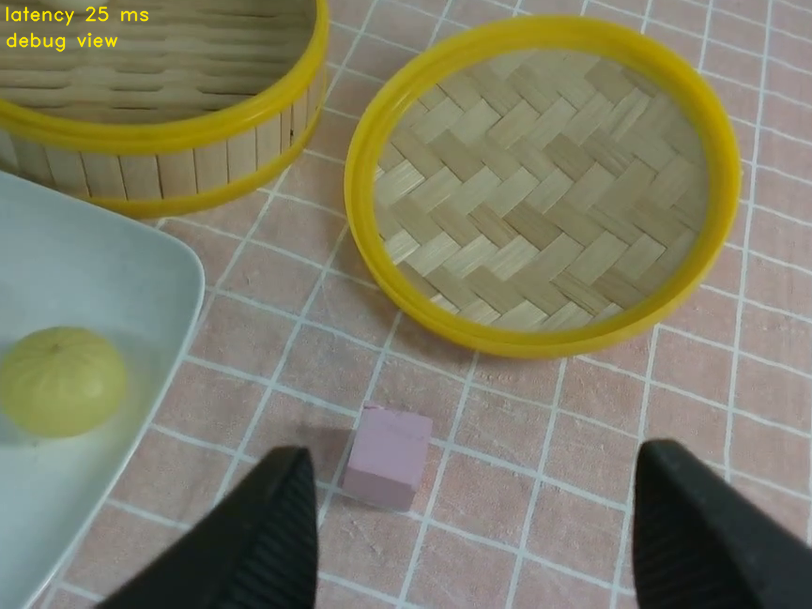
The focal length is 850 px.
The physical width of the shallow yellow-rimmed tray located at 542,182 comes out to 0.225 m.
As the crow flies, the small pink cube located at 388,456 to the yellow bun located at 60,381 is 0.150 m.
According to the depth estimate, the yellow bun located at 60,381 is 0.380 m from the camera.
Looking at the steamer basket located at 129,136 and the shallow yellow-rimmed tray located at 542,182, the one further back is the shallow yellow-rimmed tray.
